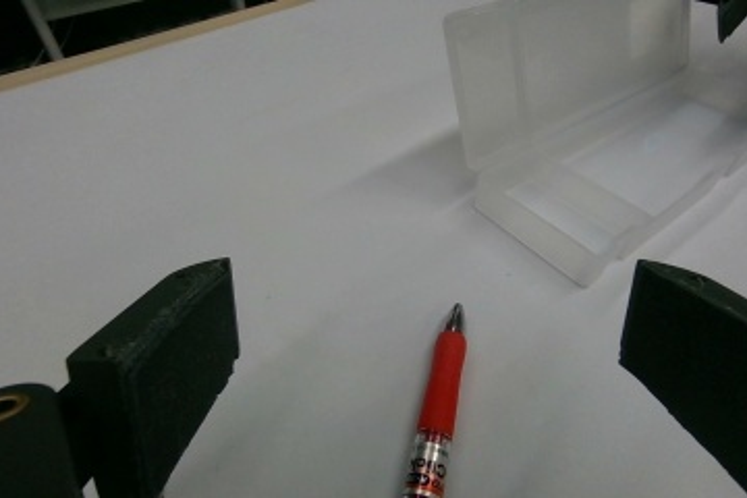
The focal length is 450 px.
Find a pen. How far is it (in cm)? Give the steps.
Position in the image: (428, 461)
Edges: (423, 399), (456, 404)
Apparent size = sqrt((456 - 423)**2 + (404 - 399)**2) = 33 px
Actual size ~ 1.1 cm
Distance from the camera = focal length * actual size / apparent size = 450 * 1.1 / 33 = 15.0 cm
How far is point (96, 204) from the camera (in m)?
0.241
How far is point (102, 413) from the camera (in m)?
0.060
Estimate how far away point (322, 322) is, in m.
0.188
